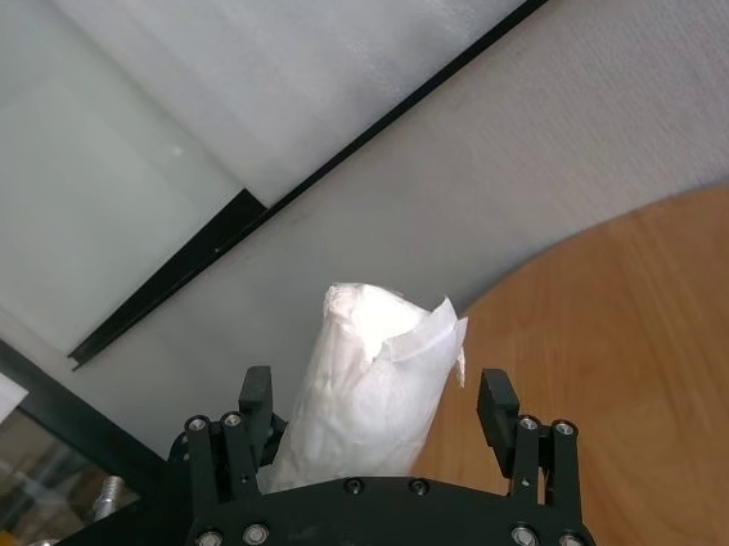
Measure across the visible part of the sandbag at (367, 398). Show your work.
Real size ≈ 4.2 cm
Opposite edges: (304, 376), (432, 421)
Apparent size = sqrt((432 - 304)^2 + (421 - 376)^2) = 136 px
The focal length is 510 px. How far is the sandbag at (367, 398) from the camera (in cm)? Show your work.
Distance = focal length * real size / apparent size = 510 * 4.2 / 136 = 15.8 cm
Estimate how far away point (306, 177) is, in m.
0.669
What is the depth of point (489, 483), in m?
0.423
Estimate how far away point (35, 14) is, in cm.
70.9
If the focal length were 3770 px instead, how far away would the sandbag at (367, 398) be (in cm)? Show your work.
Distance = focal length * real size / apparent size = 3770 * 4.2 / 136 = 116.4 cm
